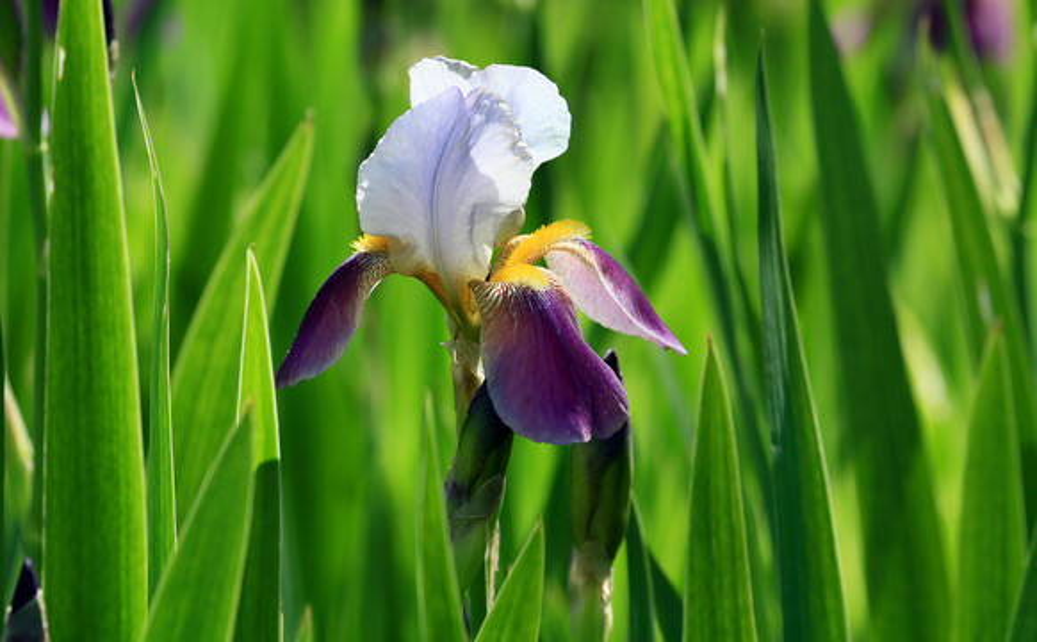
Along the viewing direction, how far away is the green bud sheath at (476, 485)? Tell me briefly. About 40.6cm from the camera.
dist the point at (102, 541) to the iris flower at (458, 236)? Tell me briefly. Looks like 11.4cm.
distance from camera to the iris flower at (458, 236)? Tell me briefly. I'd say 42.0cm.
